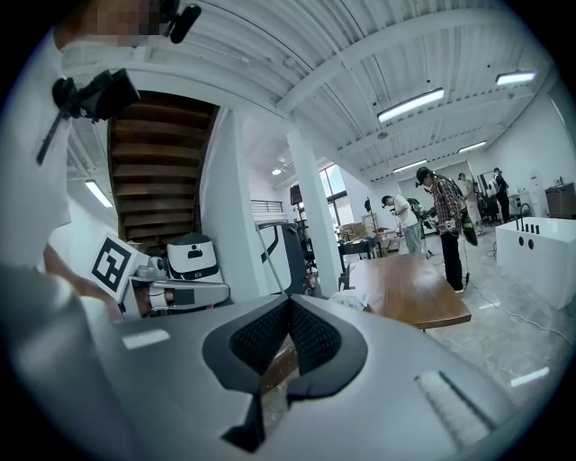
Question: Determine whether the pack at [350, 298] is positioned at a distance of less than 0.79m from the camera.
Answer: yes

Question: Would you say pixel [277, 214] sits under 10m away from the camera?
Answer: yes

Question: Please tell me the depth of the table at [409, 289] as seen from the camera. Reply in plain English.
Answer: I'd say 0.49m.

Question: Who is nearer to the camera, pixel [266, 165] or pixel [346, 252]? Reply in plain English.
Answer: The nearer one is pixel [346, 252].

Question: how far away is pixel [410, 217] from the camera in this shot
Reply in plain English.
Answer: Pixel [410, 217] sits about 2.00m away.

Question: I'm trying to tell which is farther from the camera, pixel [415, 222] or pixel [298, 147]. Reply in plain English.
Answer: Pixel [415, 222] lies farther out.

